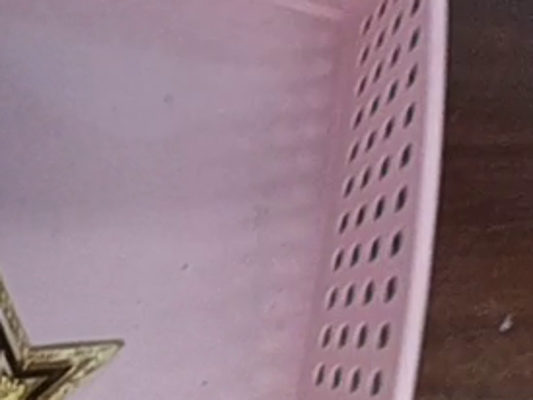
[INFO] camera depth of the gold star near (6, 391): 22.9 cm.
[INFO] the pink basket near (389, 181) distance from viewpoint: 22.2 cm.
[INFO] larger camera distance the spot at (376, 200) or the spot at (267, 138): The spot at (267, 138).
[INFO] 3D dist the pink basket near (389, 181) to the gold star near (6, 391): 16.2 cm.
[INFO] the spot at (22, 233) range from camera: 24.4 cm.
[INFO] depth at the spot at (160, 204): 26.0 cm.
[INFO] sensor-to-spot at (458, 160) distance: 30.2 cm.
[INFO] depth at the spot at (140, 14): 27.7 cm.
